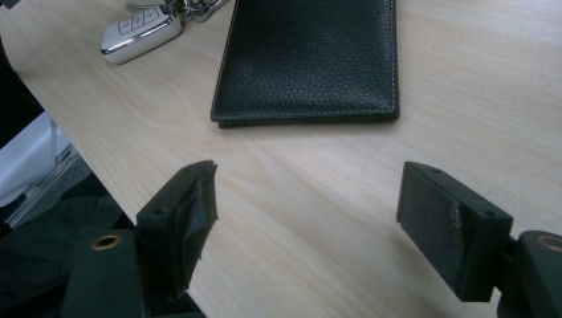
Based on this photo, what's the distance between the point at x=110, y=68 and the point at x=297, y=174, in inches?
7.7

Need to know how much deeper the point at x=115, y=84 is than the point at x=529, y=61. Answer in inches.
3.6

From the camera's point of view, which is nearer: the point at x=297, y=174 or the point at x=182, y=90?
point at x=297, y=174

Compare the point at x=223, y=134 with the point at x=110, y=68: which one is closer to the camera?
point at x=223, y=134

How far off is the point at x=549, y=126 from whoever took this picture, in inches?
4.7

